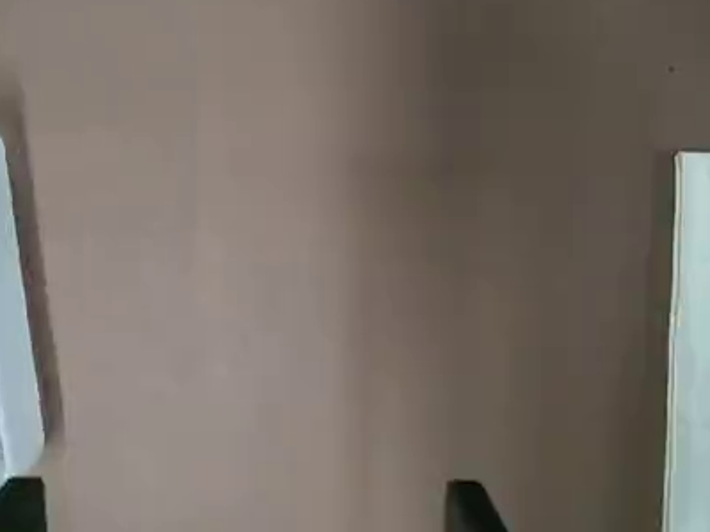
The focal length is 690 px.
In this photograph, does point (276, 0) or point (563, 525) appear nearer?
point (276, 0)

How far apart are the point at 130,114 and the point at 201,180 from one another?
0.285 feet

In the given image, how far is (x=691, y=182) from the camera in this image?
0.65m

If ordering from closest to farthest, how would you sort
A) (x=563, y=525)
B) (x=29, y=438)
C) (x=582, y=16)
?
1. (x=29, y=438)
2. (x=582, y=16)
3. (x=563, y=525)

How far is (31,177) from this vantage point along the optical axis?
60.2 cm

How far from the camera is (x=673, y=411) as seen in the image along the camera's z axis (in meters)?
0.68

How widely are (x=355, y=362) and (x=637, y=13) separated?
400 mm

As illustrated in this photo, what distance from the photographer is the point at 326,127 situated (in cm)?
62.1

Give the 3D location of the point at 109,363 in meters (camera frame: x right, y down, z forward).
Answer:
(-0.230, 0.092, 0.627)

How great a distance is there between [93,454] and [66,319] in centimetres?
13.3

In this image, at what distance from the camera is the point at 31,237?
0.61m

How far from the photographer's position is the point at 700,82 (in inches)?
25.43

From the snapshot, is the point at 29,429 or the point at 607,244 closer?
the point at 29,429

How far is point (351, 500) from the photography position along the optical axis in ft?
2.17

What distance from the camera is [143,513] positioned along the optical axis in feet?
2.12

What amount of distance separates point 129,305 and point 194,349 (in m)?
0.07

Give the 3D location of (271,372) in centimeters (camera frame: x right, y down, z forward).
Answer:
(-7.9, 10.0, 64.1)

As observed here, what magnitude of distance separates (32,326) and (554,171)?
50.0 cm

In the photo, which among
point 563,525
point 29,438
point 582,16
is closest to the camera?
point 29,438

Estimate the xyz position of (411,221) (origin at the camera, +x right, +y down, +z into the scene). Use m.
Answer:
(0.050, -0.040, 0.637)

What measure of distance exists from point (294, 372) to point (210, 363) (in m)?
0.08

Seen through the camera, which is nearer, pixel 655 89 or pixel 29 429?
pixel 29 429

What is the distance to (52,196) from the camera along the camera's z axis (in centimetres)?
60.6
